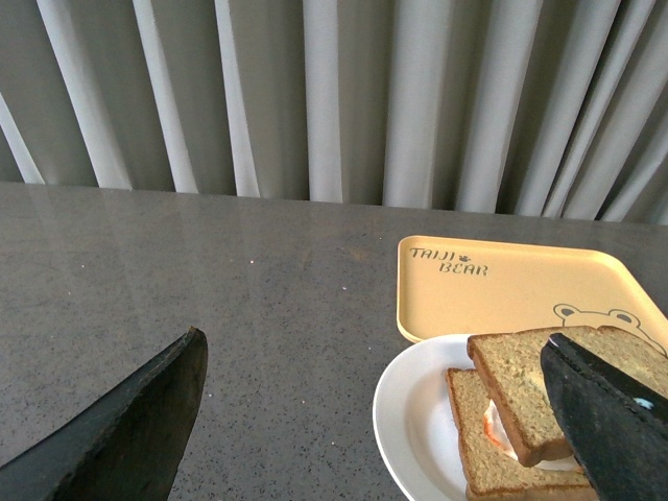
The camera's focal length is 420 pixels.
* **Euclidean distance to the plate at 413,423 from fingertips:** 27.8 cm
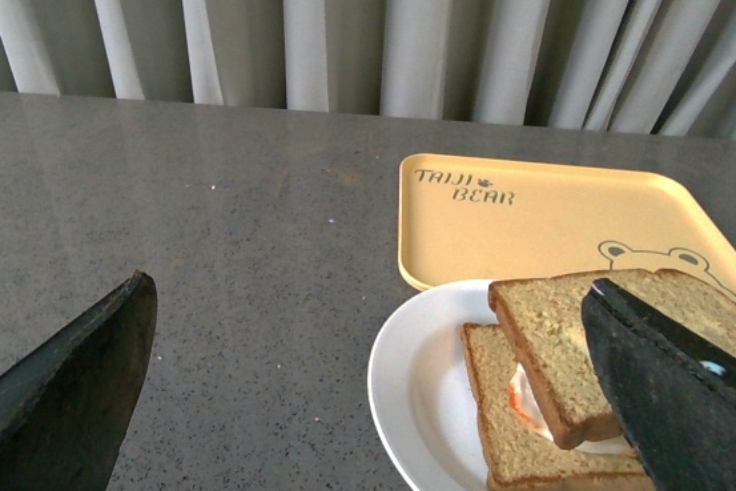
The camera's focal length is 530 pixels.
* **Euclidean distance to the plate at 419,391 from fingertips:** 27.6 cm
